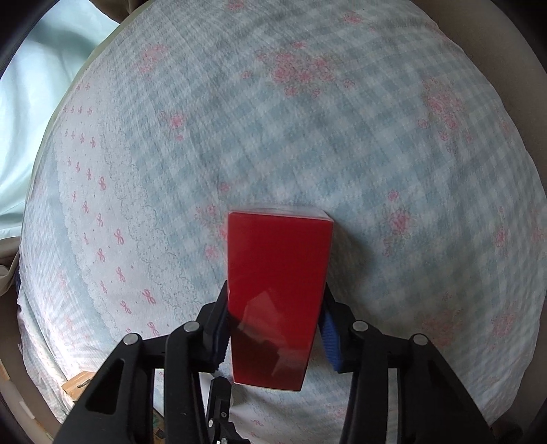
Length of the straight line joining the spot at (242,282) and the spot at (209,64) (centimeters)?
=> Roughly 16.3 cm
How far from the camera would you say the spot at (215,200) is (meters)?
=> Roughly 0.133 m
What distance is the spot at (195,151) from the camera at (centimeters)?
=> Roughly 13.1 cm
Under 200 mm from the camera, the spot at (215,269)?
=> Yes
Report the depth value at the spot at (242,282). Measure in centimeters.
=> Roughly 8.5 cm
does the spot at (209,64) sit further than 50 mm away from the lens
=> Yes
